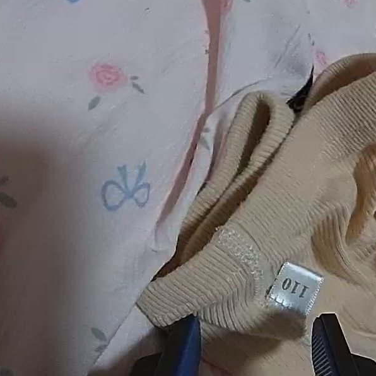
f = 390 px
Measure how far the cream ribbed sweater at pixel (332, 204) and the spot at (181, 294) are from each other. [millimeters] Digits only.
61

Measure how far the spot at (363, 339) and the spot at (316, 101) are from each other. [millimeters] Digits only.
104

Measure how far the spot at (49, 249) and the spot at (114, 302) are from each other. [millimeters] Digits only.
22

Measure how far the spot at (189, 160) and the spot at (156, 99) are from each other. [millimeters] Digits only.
21

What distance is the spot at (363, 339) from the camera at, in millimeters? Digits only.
148

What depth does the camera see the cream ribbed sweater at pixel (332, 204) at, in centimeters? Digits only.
12.6

